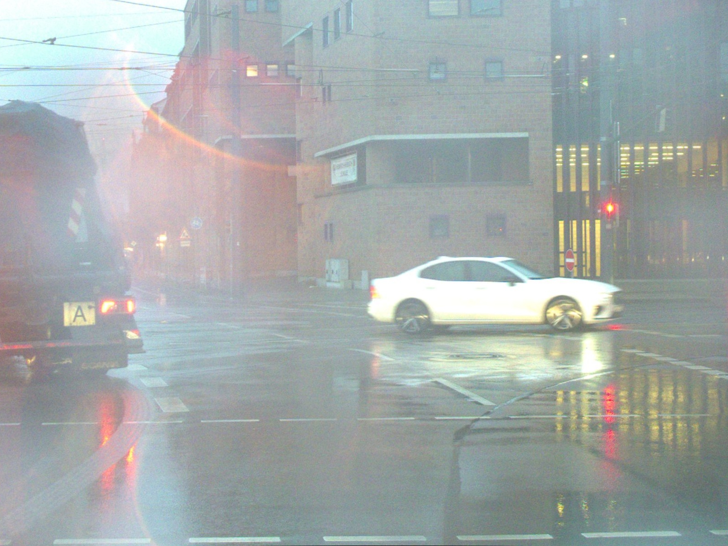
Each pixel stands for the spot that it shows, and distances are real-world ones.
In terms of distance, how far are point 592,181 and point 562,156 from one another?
5.44 feet

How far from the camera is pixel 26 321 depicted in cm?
1837

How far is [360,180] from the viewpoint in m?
72.0

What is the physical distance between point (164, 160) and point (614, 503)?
36.3 ft

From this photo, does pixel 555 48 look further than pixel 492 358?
Yes

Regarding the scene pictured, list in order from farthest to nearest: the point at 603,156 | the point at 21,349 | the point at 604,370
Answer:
the point at 603,156
the point at 604,370
the point at 21,349

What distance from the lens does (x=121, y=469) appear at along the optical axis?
19.0 m

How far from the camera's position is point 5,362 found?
60.7ft

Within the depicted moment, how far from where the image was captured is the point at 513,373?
28452 millimetres

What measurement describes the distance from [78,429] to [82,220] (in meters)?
2.60

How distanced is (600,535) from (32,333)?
12.0 metres

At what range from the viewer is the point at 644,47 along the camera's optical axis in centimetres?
6501

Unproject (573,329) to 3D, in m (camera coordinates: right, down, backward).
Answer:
(3.79, 1.01, -28.12)

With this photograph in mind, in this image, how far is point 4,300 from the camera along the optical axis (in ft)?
59.8

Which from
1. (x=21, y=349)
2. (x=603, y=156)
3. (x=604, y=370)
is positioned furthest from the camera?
(x=603, y=156)

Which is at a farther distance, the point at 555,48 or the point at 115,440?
the point at 555,48

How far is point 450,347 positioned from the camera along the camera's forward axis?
28962mm

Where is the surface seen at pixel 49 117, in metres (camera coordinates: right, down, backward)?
(-3.78, -1.86, -18.80)

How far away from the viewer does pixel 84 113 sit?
19095 mm

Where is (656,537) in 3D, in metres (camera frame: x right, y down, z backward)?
(1.54, 1.38, -8.21)

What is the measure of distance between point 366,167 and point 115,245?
52.7m

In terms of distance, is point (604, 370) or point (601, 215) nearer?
point (604, 370)

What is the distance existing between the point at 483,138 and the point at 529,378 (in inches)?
1564
